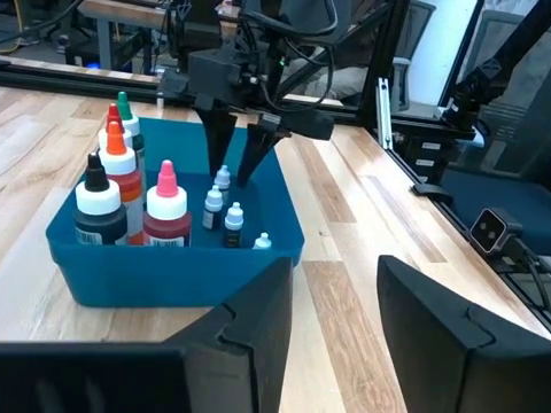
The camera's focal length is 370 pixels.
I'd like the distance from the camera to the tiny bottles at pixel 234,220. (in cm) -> about 36.7 cm
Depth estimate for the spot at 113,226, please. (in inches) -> about 10.8 in
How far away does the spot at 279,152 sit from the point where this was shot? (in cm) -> about 62.3 cm
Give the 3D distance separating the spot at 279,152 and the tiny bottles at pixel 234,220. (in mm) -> about 280 mm
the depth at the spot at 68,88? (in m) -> about 0.699 m
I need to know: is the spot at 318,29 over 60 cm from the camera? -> no
